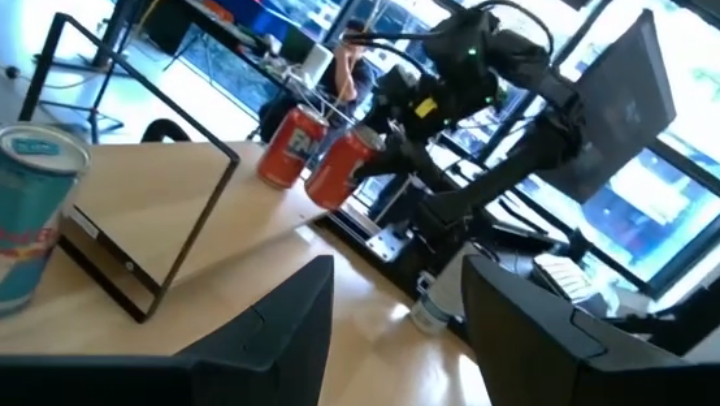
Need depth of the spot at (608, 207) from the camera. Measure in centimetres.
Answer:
331.6
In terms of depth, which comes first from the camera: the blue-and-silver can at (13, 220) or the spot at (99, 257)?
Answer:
blue-and-silver can at (13, 220)
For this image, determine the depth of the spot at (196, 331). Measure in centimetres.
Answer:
39.1
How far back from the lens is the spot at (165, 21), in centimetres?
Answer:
352.0
